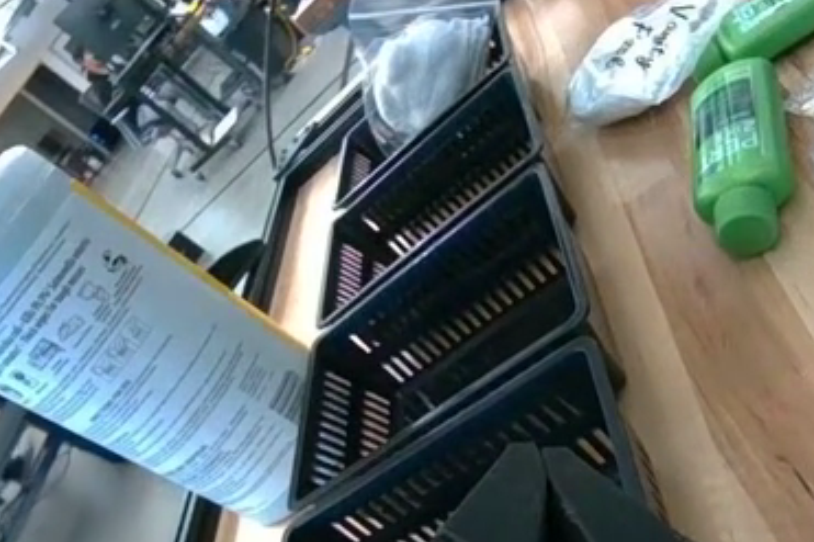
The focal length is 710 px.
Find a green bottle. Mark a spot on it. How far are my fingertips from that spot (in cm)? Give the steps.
Where the fingertips would meet: at (544, 492), depth ~ 11.0 cm
Green bottle: at (744, 176), depth ~ 26.9 cm
Forward = object depth - fingertip depth = 26.9 - 11.0 = 15.9 cm
Right of the fingertips ~ 9.1 cm
Down from the fingertips ~ -9.2 cm
Distance = sqrt(forward**2 + right**2 + down**2) = sqrt(15.9**2 + 9.1**2 + (-9.2)**2) = 20.5 cm
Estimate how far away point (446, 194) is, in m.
0.460
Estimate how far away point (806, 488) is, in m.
0.209
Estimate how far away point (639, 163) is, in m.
0.362
